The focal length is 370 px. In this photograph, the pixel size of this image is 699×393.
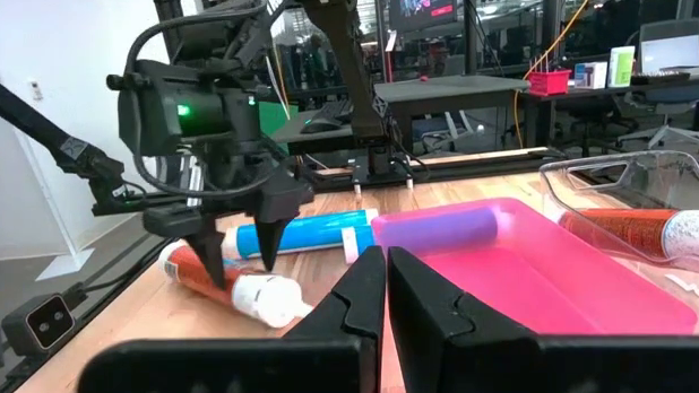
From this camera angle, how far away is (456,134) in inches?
127.01

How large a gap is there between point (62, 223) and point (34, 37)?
1243 mm

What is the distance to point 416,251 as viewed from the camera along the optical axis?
1.526 feet

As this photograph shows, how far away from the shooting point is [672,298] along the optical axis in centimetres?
25.4

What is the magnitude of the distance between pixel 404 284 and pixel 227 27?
33.0 cm

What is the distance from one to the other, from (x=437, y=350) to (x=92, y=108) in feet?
11.144

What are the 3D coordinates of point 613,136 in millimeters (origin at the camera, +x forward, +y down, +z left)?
(3196, -540, -2353)

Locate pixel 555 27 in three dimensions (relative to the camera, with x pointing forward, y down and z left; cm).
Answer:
(269.4, -126.8, -154.7)

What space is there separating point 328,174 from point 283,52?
332.5cm

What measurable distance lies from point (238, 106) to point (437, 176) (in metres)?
0.494

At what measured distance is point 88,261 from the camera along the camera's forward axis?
2605 mm

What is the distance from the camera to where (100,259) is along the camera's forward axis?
8.626 ft

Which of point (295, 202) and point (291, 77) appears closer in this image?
point (295, 202)

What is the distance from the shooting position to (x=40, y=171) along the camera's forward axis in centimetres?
247.7

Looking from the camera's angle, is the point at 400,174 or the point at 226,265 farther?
the point at 400,174

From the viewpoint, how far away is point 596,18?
10.196ft

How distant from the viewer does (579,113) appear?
3.067 m

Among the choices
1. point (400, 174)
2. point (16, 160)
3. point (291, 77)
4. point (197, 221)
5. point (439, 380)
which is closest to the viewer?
point (439, 380)

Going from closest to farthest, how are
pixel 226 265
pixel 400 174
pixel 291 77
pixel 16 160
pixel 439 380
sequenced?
pixel 439 380, pixel 226 265, pixel 400 174, pixel 16 160, pixel 291 77

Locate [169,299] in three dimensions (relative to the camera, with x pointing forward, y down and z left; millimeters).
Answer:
(449, 127, 221)

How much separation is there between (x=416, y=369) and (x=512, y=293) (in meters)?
0.346

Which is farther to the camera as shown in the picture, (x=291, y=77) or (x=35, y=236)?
(x=291, y=77)

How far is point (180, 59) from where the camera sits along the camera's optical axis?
13.15 inches
